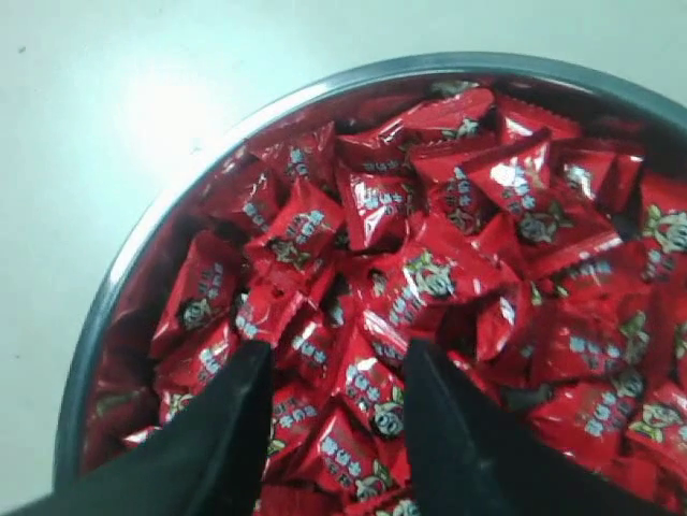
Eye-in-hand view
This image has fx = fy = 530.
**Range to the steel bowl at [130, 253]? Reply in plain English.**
Measured from the camera, the steel bowl at [130, 253] is 185 millimetres away.

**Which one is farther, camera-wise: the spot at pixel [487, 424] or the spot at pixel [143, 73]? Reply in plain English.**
In this photo, of the spot at pixel [487, 424] and the spot at pixel [143, 73], the more distant one is the spot at pixel [143, 73].

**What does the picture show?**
It shows a round metal bowl full of small red wrapped packets on a pale surface, with two dark gripper fingers in front.

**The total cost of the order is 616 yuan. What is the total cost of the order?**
The order costs 616 yuan in total.

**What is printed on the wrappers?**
The wrappers have white lettering and small pictures with green leaf-like details.

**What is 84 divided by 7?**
84 divided by 7 is 12.

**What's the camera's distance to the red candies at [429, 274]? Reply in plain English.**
In camera coordinates, the red candies at [429, 274] has a depth of 162 millimetres.

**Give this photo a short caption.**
A gripper reaches over a metal bowl of shiny red wrapped sweets.

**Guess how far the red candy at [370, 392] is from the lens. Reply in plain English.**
Relative to the camera, the red candy at [370, 392] sits at a depth of 163 millimetres.

